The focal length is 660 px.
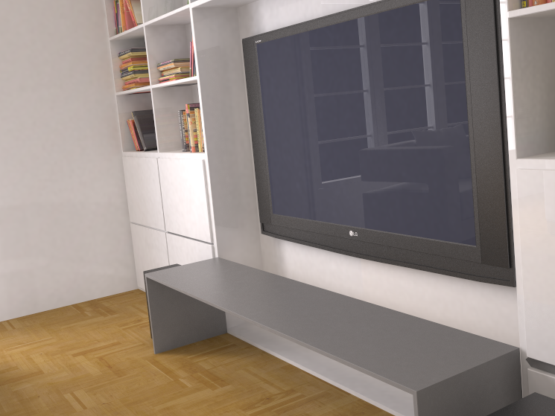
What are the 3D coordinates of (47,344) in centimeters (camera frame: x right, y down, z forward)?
(-133, 79, 385)

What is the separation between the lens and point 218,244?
3.70 metres

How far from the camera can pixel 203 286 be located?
312 centimetres

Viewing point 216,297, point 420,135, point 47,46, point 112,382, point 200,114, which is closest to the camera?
point 420,135

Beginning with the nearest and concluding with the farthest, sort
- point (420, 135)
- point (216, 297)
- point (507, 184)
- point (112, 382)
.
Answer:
point (507, 184) < point (420, 135) < point (216, 297) < point (112, 382)

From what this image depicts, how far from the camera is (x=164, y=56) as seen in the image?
4.15 metres

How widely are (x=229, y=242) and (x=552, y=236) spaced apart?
84.4 inches

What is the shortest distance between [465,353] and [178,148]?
2650 millimetres

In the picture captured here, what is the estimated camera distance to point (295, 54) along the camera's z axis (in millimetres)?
3119

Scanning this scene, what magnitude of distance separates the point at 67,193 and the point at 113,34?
1169mm

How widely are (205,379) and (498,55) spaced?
194 centimetres

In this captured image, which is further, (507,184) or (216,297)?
(216,297)

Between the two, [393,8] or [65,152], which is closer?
[393,8]

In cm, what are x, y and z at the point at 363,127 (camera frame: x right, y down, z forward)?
(36, -34, 280)

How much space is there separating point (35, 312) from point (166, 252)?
40.9 inches

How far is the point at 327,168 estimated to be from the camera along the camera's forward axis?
3056mm

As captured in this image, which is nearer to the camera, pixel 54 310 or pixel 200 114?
pixel 200 114

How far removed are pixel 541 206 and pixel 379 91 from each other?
0.98m

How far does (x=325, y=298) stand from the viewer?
9.03ft

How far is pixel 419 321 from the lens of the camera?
7.76 ft

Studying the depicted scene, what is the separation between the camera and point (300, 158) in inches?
127

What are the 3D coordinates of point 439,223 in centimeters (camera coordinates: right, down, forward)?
(62, 6, 252)

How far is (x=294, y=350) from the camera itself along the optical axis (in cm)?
334
